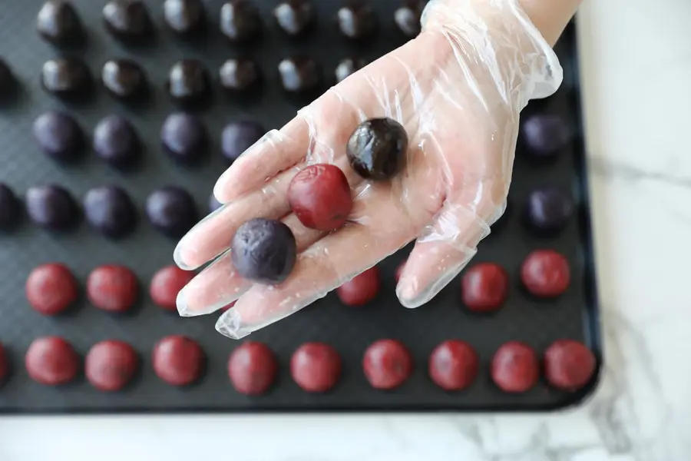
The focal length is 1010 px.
**narrower than 2 centimetres, the black dough ball at <264, 250>?**
no

**How much jaw opening does the maroon dough ball at <320, 197> require?**
3.0 centimetres

**How far into the scene is the maroon dough ball at <320, 197>, counting from the camera?**
44.5 centimetres

